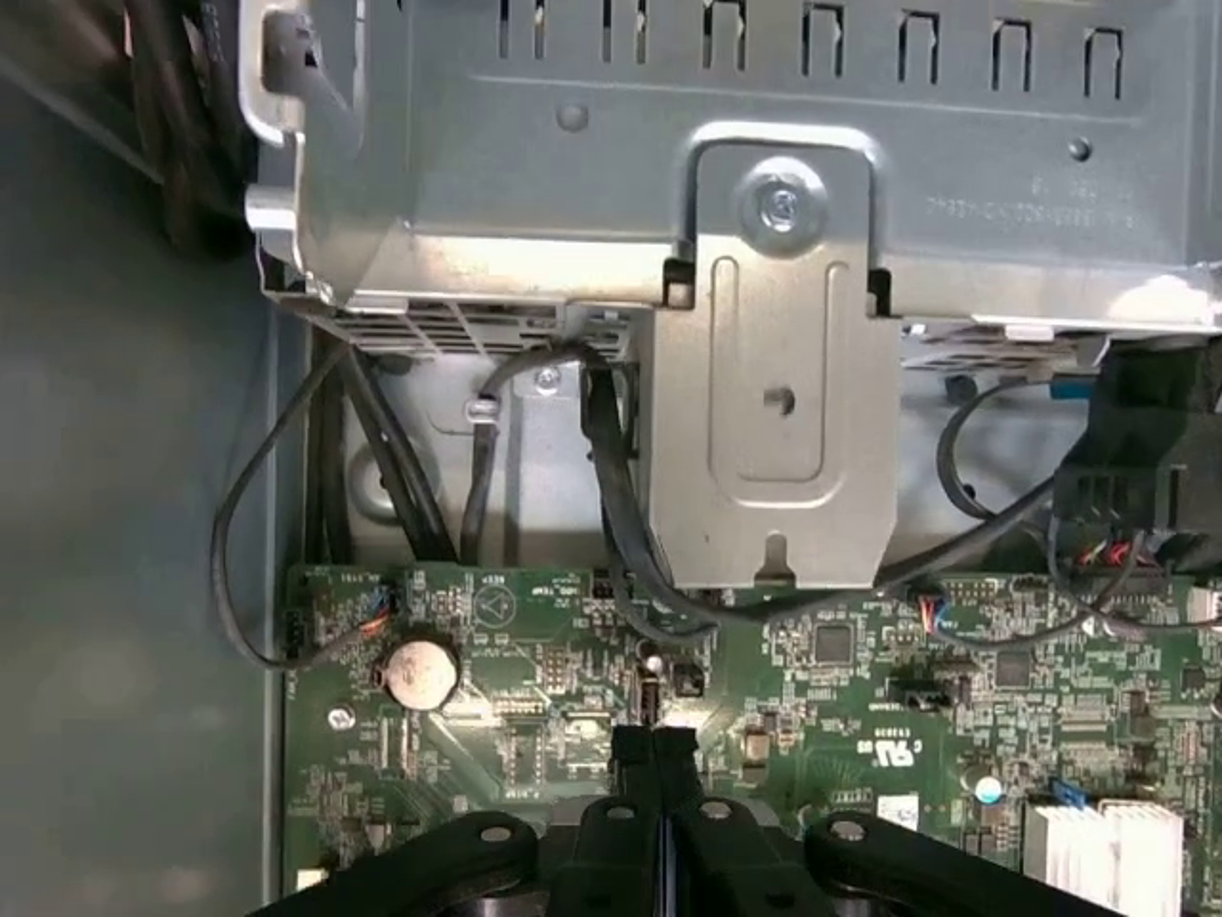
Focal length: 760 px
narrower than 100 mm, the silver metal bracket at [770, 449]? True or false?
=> True.
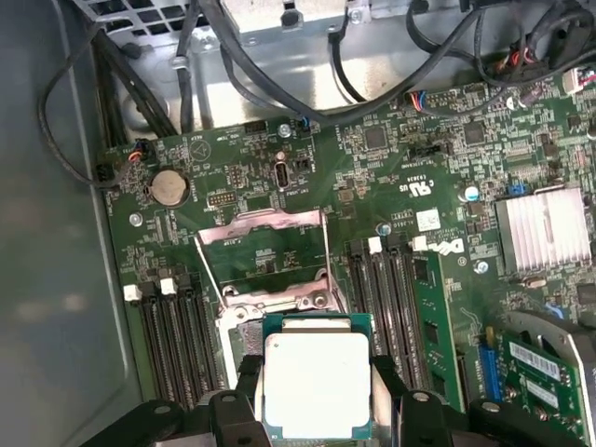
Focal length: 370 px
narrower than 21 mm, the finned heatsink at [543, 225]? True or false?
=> False.
